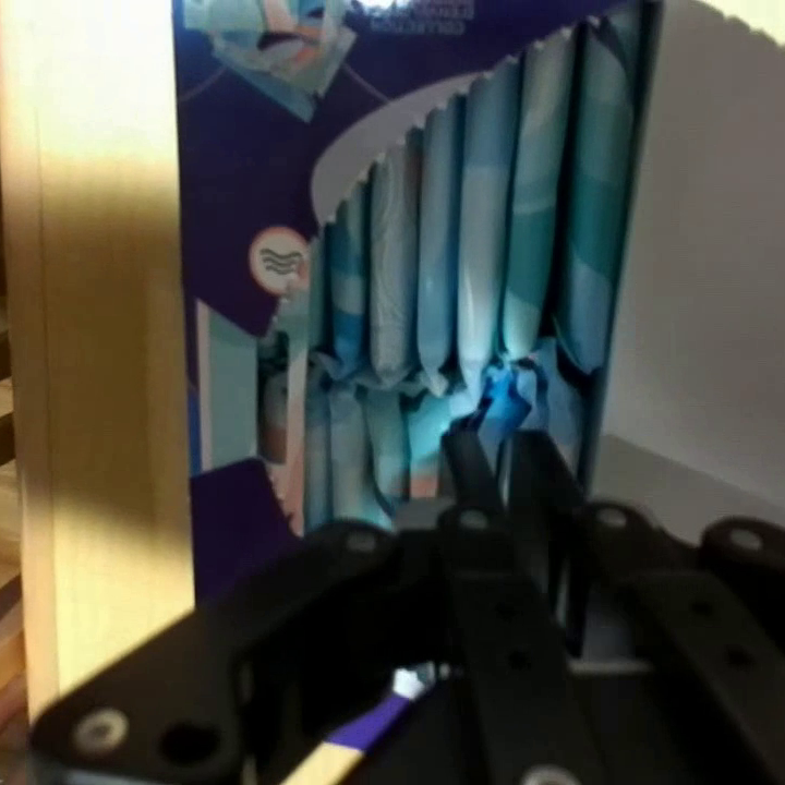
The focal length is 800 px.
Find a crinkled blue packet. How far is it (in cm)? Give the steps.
Location: (395, 194)
Opposite edges: (389, 386), (396, 147)
Size in the image = √((396 − 389)² + (386 − 147)²) = 239 px
Physical size ≈ 5.3 cm
Depth = focal length × physical size / size in the image = 800 × 5.3 / 239 = 17.7 cm
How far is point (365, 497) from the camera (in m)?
0.20
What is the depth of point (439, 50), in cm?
15.0
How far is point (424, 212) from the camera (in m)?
0.17
